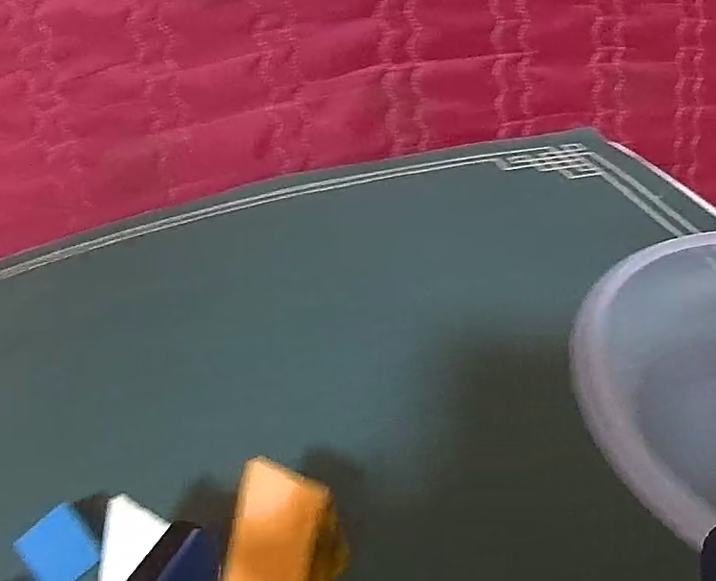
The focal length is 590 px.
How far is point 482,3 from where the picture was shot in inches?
18.17

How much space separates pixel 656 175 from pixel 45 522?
463mm

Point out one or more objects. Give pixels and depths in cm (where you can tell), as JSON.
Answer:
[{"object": "blue block", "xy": [54, 546], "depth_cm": 19.9}, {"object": "white block", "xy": [128, 531], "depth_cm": 17.3}, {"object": "green table", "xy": [439, 352], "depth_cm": 28.3}, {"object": "clear plastic bowl", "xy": [661, 446]}]

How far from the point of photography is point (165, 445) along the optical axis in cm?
25.8

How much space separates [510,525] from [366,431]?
0.076m

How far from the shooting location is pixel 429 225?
39.5 centimetres

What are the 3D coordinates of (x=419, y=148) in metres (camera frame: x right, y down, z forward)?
(0.052, -0.127, 0.517)

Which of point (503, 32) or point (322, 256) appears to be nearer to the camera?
point (322, 256)

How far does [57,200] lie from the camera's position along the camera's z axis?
0.471 m

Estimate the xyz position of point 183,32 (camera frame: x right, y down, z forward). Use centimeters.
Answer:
(-14.8, -20.9, 43.6)

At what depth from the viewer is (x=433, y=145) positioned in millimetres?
518

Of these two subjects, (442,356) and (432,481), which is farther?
(442,356)

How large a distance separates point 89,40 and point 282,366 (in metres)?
0.332

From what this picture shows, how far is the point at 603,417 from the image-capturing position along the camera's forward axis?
7.34 inches

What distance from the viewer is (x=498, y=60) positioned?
0.490 m

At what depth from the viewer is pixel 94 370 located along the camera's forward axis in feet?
1.036

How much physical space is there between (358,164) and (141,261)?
0.198 metres

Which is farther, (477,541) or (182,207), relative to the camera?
(182,207)
